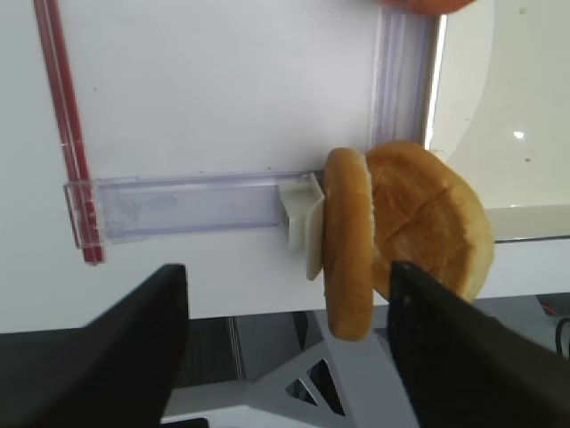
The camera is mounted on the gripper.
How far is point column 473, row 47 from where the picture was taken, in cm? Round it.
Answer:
23 centimetres
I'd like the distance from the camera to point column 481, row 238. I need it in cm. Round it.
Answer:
18 centimetres
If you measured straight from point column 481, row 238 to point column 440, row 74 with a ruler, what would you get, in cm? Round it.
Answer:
9 centimetres
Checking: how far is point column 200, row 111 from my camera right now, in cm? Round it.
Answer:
23 centimetres
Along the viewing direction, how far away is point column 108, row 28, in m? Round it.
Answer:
0.21 metres
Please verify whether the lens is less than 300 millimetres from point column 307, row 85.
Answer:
yes
